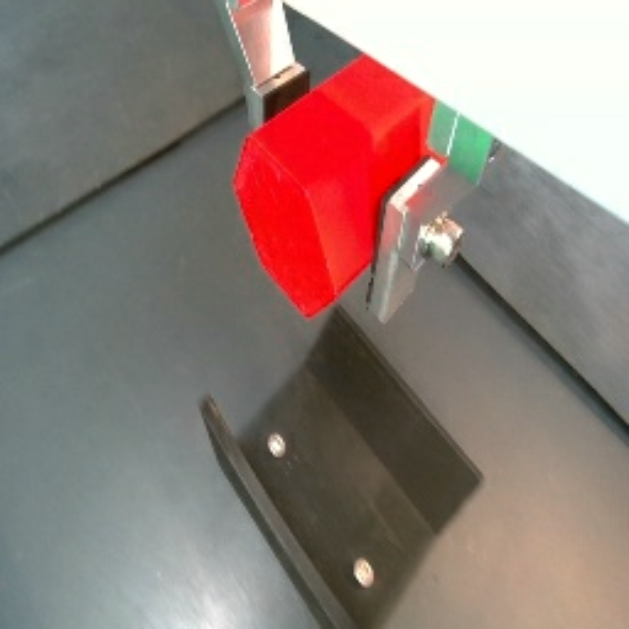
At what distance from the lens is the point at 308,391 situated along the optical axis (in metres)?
0.265

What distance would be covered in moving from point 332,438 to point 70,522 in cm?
16.4

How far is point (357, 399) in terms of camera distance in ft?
0.834

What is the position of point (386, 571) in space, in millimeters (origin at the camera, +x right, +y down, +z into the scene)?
(47, 112, 224)

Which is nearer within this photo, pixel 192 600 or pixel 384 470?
pixel 192 600

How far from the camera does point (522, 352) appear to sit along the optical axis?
298mm

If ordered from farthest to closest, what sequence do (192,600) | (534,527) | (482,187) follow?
(482,187) > (534,527) > (192,600)

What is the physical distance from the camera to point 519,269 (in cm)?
29.9

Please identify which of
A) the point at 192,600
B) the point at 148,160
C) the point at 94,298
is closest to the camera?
the point at 192,600

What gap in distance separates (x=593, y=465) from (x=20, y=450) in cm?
38.3

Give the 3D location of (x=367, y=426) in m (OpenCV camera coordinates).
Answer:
(0.039, 0.054, 0.252)

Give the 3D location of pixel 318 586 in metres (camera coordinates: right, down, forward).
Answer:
(0.005, 0.091, 0.173)

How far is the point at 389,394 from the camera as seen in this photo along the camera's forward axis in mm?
243

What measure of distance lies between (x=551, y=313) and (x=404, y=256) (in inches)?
9.38

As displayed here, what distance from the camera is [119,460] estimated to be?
0.801 ft

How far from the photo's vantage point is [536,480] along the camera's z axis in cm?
25.9

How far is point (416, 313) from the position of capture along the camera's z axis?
0.306 metres

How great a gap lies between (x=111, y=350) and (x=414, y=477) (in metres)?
0.217

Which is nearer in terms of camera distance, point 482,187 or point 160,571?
point 160,571

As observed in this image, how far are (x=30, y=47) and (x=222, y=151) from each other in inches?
6.00

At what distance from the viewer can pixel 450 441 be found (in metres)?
0.227

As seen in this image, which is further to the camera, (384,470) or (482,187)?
(482,187)

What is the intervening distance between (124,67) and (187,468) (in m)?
0.256
